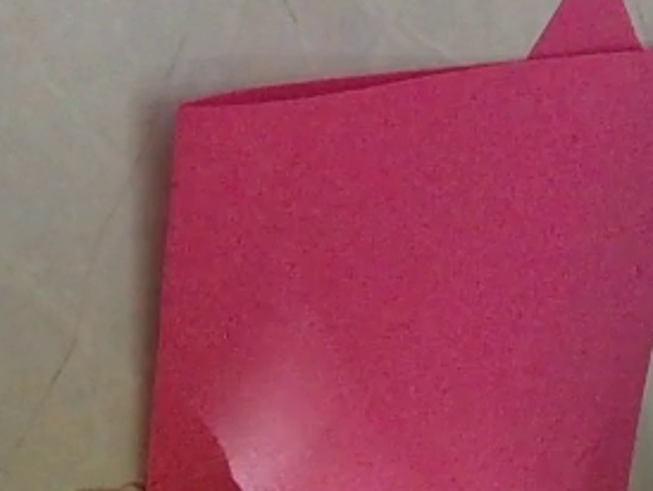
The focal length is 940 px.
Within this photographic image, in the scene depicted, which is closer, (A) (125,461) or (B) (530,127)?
(A) (125,461)

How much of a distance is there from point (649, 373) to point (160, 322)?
4.14 inches

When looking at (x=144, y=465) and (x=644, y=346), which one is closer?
(x=144, y=465)

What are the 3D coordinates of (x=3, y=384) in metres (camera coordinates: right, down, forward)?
(-0.024, 0.010, 0.068)

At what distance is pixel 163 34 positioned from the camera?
6.9 centimetres

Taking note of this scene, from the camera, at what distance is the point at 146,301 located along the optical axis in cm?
7.5

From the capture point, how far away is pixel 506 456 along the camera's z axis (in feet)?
0.404

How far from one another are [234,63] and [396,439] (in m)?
0.049

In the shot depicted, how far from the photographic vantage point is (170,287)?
0.075 m

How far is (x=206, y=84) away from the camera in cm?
7.3

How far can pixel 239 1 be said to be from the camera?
7.3cm

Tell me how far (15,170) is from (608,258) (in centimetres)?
8.8

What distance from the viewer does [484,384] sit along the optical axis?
0.374ft

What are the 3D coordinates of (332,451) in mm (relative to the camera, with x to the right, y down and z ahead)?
(0, 21, 96)

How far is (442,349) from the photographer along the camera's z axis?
10.5cm

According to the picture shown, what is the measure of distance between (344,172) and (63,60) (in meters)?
0.030

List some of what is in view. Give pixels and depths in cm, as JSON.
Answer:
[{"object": "paper", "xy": [432, 277], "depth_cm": 10.0}]
